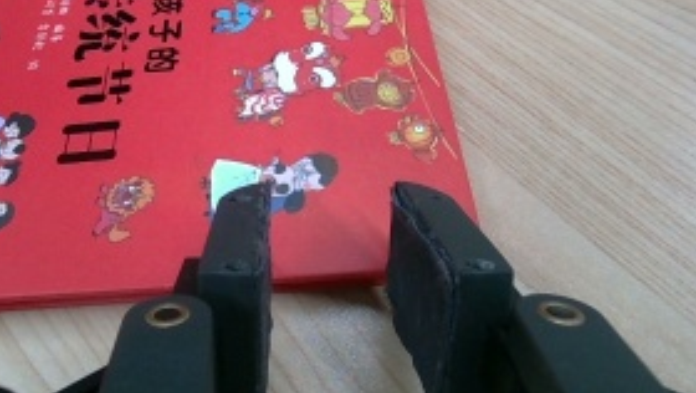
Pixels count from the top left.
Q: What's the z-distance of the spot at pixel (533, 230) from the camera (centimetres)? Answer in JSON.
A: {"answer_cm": 13.2}
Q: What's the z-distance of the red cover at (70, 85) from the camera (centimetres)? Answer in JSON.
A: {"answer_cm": 13.9}
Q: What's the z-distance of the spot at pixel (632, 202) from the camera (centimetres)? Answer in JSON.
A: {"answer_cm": 13.5}
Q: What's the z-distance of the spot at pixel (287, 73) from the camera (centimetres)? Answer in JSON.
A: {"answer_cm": 14.1}
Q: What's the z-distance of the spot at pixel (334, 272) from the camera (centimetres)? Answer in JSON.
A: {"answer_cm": 11.5}
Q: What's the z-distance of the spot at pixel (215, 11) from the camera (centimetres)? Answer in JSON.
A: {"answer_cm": 15.2}
